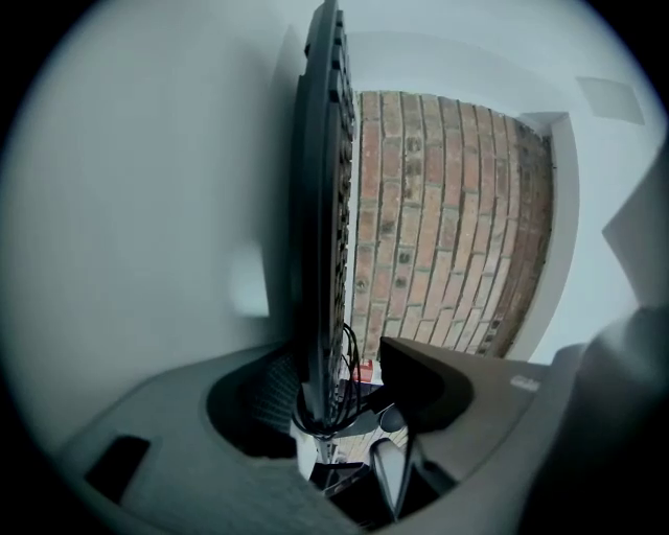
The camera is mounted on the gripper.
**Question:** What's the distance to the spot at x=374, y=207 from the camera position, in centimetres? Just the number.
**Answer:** 43.8

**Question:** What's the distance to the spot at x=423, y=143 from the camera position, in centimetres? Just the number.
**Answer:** 35.4

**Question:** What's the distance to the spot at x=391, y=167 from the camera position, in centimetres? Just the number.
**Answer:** 39.6

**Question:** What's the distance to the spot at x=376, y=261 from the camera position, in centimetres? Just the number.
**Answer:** 48.2

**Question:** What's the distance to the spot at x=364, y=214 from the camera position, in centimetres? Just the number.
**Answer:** 45.0

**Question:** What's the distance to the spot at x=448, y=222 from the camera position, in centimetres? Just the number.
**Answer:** 40.1

